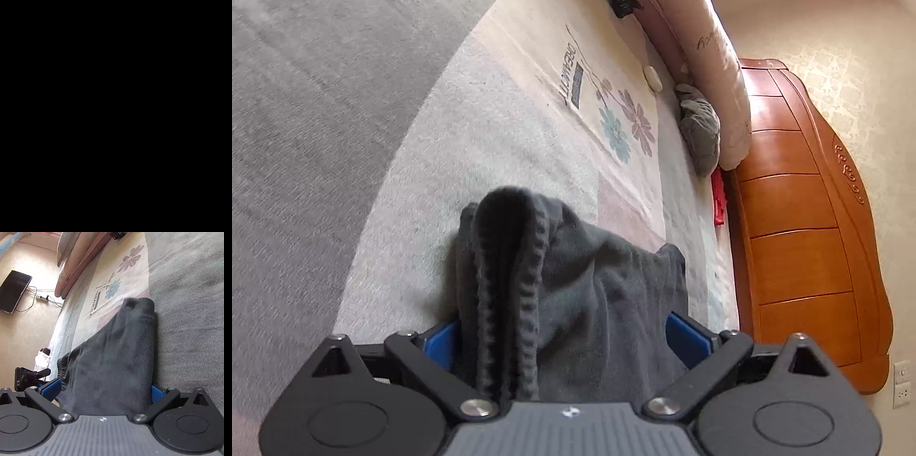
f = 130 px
The dark screen seen at (x=11, y=291) appears at a camera distance of one hundred thirty-two centimetres.
For the surface at (x=119, y=324) versus the waistband seen at (x=61, y=370), the deeper object is the waistband seen at (x=61, y=370).
The z-distance from the camera to the surface at (x=203, y=316) is eleven centimetres.
The depth at the surface at (x=150, y=271) is twenty-one centimetres.
The surface at (x=164, y=290) lies at roughly seventeen centimetres from the camera.
The extra depth of the surface at (x=119, y=304) over the surface at (x=104, y=331) is four centimetres.
